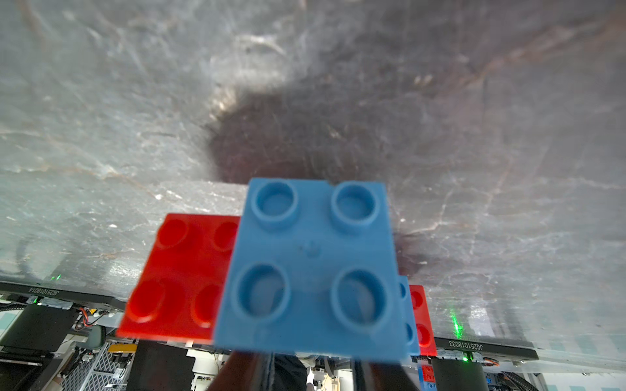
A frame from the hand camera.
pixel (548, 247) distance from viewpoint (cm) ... 10.2
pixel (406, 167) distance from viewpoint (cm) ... 7.3
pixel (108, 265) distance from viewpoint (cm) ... 19.0
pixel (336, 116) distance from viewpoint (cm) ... 6.1
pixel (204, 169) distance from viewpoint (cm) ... 8.4
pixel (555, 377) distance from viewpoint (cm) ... 25.1
